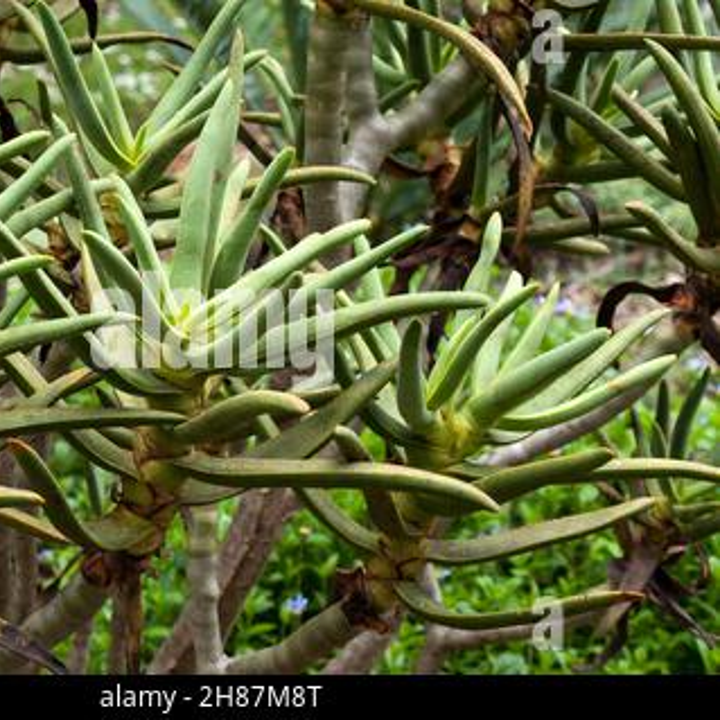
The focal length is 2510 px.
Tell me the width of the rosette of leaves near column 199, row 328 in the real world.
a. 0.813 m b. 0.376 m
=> b
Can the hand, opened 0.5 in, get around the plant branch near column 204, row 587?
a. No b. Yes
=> a
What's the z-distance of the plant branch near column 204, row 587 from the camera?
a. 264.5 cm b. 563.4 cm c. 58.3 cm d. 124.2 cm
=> a
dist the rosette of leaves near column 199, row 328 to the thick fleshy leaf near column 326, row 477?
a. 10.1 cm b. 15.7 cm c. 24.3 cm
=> b
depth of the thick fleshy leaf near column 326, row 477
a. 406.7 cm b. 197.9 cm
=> b
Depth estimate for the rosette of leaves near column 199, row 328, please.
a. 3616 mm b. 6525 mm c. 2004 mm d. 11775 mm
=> c
